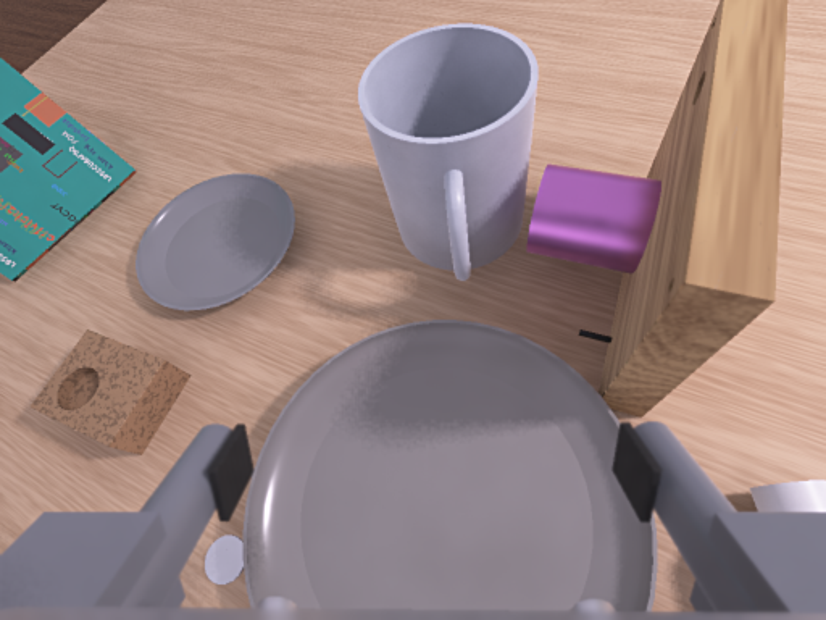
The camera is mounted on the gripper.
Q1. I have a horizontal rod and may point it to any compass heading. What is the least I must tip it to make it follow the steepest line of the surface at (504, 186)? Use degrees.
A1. 89

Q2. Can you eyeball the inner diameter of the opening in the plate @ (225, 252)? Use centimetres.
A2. 13

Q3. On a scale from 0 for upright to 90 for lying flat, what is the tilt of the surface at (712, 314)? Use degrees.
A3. 0

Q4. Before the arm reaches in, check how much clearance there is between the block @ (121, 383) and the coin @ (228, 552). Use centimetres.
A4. 8

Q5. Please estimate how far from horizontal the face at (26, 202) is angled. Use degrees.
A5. 45

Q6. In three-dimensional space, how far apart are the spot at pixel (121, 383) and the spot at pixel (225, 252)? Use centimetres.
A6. 13

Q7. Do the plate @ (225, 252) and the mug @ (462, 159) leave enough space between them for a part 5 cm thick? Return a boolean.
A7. True

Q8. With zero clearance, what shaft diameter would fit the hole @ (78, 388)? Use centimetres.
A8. 3

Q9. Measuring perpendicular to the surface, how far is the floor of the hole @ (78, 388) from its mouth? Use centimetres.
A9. 1

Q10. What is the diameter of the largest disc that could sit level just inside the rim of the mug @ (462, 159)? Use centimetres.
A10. 9

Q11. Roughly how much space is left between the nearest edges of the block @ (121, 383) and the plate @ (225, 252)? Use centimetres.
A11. 4

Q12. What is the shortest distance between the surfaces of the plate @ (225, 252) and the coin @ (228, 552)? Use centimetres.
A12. 15

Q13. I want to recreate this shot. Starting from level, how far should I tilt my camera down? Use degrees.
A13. 61

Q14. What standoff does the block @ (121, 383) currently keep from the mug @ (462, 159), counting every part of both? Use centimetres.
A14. 18

